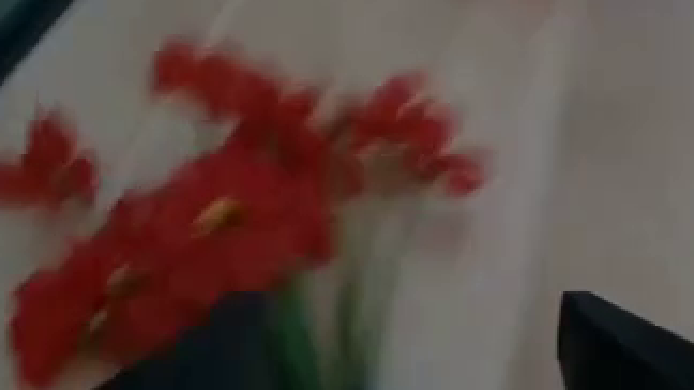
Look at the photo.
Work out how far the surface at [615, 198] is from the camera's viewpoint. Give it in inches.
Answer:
9
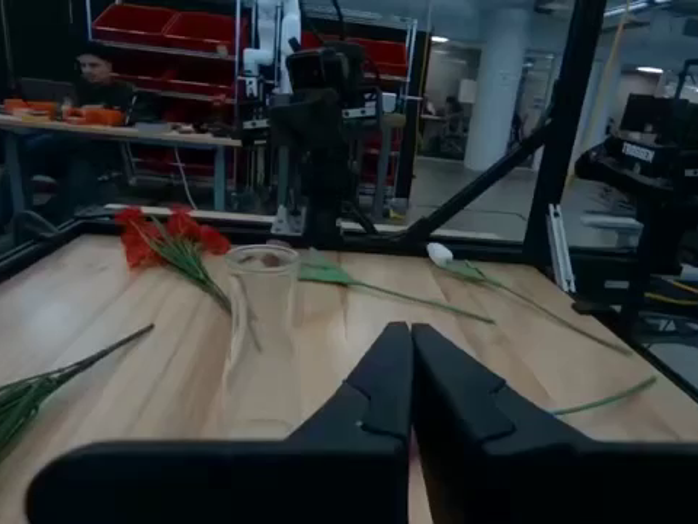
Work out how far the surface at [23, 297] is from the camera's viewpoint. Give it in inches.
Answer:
21
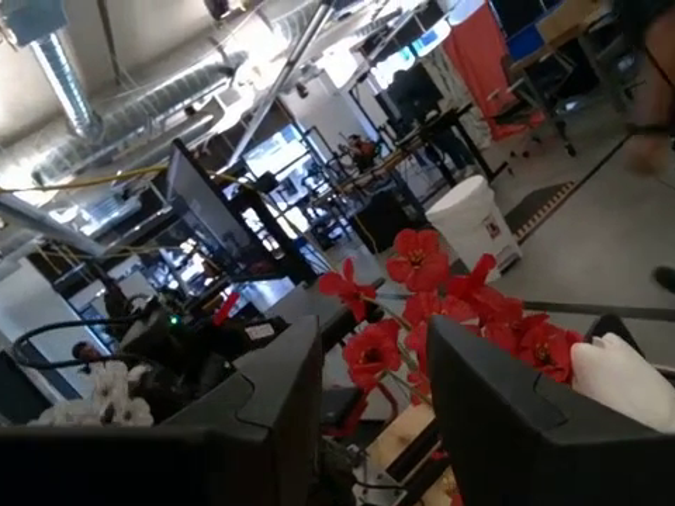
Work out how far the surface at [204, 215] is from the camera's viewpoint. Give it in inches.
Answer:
43
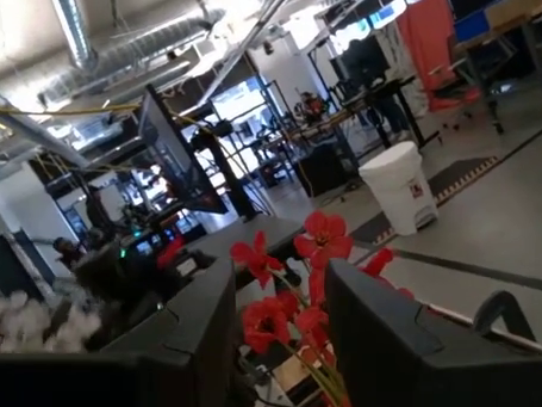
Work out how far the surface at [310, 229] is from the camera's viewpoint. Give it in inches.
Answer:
10
